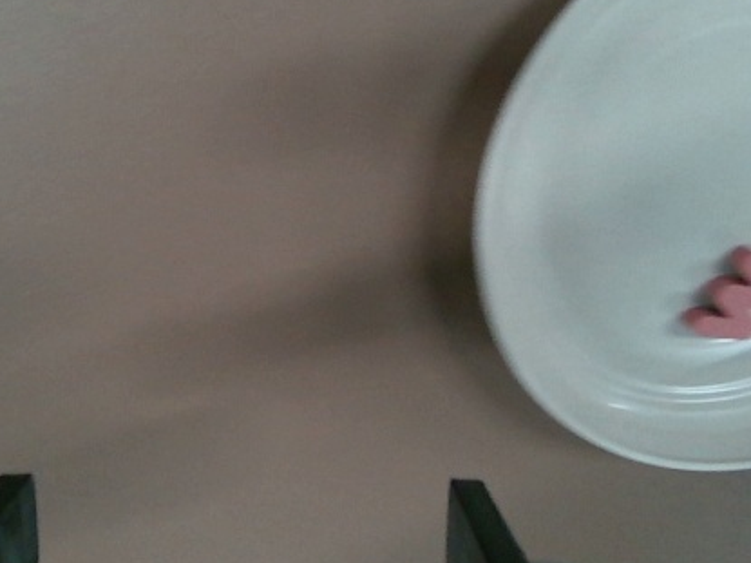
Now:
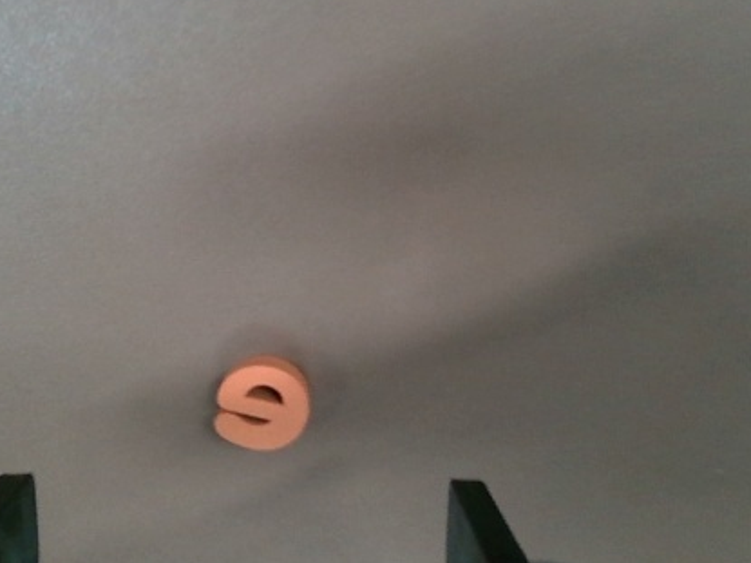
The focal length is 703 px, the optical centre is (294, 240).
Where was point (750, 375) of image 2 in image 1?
out of view
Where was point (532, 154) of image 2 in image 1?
[114, 442]
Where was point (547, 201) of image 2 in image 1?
[125, 470]
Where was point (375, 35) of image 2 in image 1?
[2, 365]
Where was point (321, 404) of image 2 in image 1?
out of view
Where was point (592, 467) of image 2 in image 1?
out of view
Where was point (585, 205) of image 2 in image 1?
[151, 474]
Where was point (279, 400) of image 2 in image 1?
out of view
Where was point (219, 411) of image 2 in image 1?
out of view
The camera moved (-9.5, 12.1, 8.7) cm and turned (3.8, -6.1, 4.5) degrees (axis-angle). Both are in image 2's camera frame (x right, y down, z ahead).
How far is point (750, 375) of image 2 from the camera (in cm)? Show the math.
Same point in image 1: out of view, so can't triangulate
Estimated depth ≈ 19.2 cm
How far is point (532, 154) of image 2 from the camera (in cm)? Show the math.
Same point in image 1: (114, 442)
Lens distortion: small
Without the rotation = (114, 442) rotated by (-3.8, 6.1, -4.5) degrees = (207, 500)
Parallax in y = 500 - 154 = 346 px
Pixels from centre = 500 - 240 = 260 px
Depth = (focal length * move down - pixels from centre * move ahead) / parallax = (703 * 12.1 - 260 * 8.7) / 346 = (8506.3 - 2262) / 346 = 6244.3 / 346 = 18.0 cm
